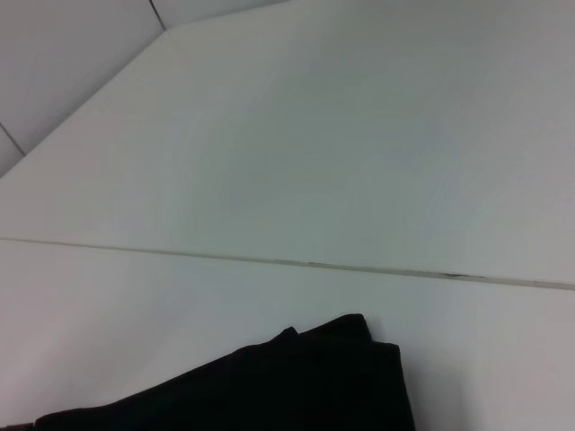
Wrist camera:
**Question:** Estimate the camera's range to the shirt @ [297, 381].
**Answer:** About 33.0 cm.

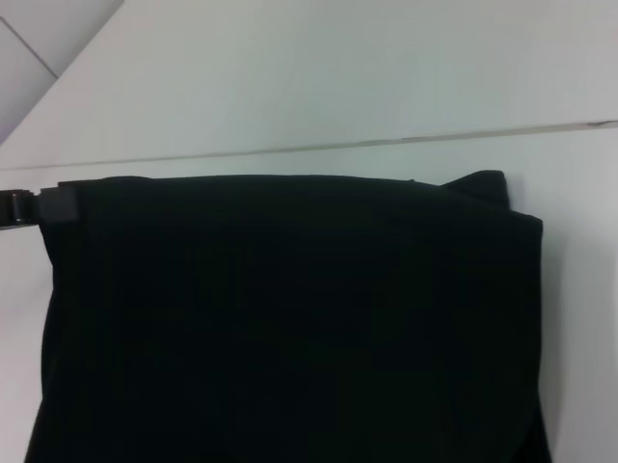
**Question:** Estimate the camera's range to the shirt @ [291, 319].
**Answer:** About 28.7 cm.

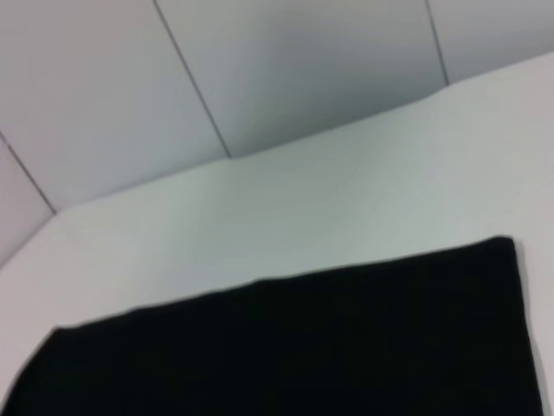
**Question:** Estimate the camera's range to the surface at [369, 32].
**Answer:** About 75.7 cm.

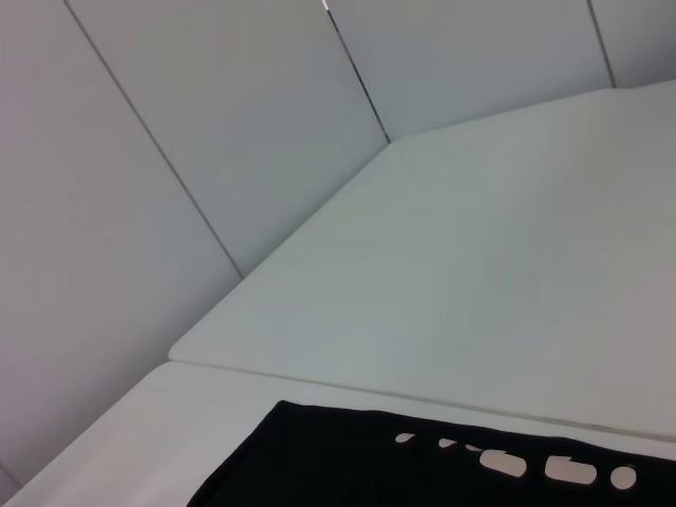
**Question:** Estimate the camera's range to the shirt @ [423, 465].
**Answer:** About 44.8 cm.

